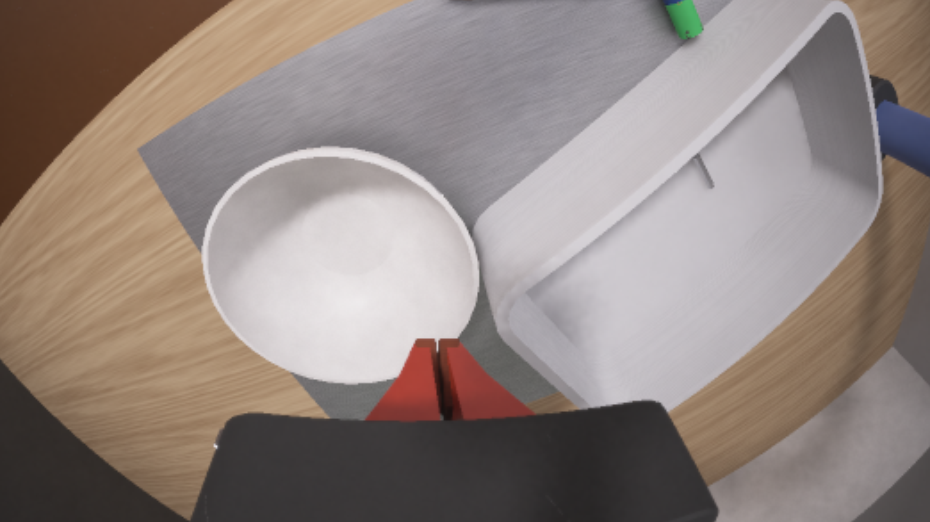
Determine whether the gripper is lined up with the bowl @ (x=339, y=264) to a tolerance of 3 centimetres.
Nope.
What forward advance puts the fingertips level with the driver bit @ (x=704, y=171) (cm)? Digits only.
14
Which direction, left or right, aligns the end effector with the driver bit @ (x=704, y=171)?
right
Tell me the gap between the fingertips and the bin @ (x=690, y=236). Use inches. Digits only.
10
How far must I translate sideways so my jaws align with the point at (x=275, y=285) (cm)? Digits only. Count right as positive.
-10
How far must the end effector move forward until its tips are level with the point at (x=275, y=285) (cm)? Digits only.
13
